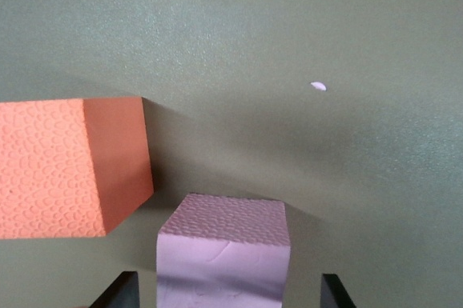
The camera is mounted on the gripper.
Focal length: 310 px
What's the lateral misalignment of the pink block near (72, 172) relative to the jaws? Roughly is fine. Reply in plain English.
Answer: It comes to 6 centimetres to the left.
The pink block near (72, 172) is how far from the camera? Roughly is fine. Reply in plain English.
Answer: The depth is 13 centimetres.
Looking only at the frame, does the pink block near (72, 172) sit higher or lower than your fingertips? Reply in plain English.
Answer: The pink block near (72, 172) is higher in the frame.
